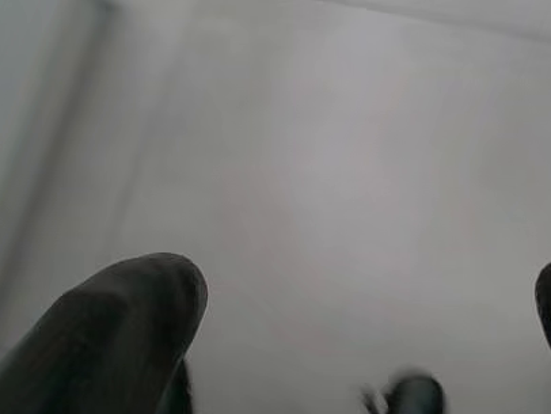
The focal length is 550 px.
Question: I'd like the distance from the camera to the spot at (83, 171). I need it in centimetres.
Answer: 78.4 cm.

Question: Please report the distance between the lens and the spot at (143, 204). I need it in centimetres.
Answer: 75.2 cm.

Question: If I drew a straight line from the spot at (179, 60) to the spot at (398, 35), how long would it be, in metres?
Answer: 0.295 m.

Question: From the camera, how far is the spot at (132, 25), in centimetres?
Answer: 79.6 cm.

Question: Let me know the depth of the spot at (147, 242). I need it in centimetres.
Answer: 73.9 cm.

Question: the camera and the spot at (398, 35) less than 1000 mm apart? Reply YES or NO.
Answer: YES.

